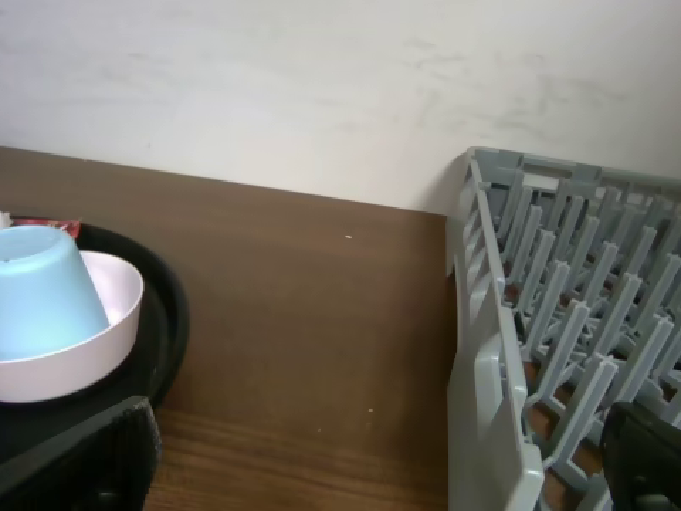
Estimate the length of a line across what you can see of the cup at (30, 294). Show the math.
Physical size ≈ 7.8 cm
Opposite edges: (11, 227), (47, 353)
Apparent size = sqrt((47 - 11)^2 + (353 - 227)^2) = 131 px
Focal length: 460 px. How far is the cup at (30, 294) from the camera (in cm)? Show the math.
Depth = focal length * physical size / apparent size = 460 * 7.8 / 131 = 27.4 cm
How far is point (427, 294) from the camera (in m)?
0.452
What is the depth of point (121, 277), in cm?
32.4
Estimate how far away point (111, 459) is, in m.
0.079
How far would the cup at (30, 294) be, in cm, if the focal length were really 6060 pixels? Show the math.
Depth = focal length * physical size / apparent size = 6060 * 7.8 / 131 = 360.8 cm
